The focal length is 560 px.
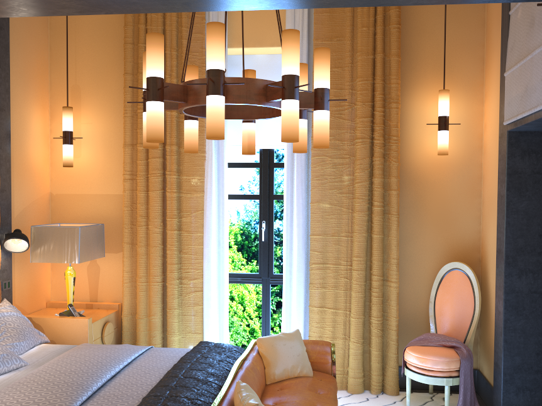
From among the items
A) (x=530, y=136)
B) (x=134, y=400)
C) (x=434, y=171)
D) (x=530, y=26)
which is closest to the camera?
(x=134, y=400)

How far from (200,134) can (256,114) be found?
1638 mm

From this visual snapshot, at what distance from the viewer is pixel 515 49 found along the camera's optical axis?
378 cm

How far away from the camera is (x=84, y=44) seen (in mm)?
5182

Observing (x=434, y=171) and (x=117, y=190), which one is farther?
(x=117, y=190)

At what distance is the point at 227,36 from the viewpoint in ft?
16.5

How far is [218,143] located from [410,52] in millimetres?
1840

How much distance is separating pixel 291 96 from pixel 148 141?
741 mm

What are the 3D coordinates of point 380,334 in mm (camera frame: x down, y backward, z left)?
(1106, -4665, -926)

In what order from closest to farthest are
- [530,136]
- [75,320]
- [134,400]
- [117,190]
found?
[134,400], [530,136], [75,320], [117,190]

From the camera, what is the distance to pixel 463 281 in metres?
4.56

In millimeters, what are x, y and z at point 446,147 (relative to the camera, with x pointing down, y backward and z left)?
(-456, -4565, -1442)

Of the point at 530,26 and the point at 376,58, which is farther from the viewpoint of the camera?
the point at 376,58

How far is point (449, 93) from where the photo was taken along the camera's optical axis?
4786 mm

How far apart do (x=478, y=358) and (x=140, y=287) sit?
3014mm

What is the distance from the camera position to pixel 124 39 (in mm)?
4938

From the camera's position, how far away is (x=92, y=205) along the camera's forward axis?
519cm

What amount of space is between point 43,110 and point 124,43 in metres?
0.99

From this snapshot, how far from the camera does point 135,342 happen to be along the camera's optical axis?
5.01 m

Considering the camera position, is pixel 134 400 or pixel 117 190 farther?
pixel 117 190

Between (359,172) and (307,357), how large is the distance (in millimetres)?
1609

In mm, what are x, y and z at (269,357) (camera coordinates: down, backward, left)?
(1076, -3861, 11)

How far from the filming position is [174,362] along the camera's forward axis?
3742 millimetres
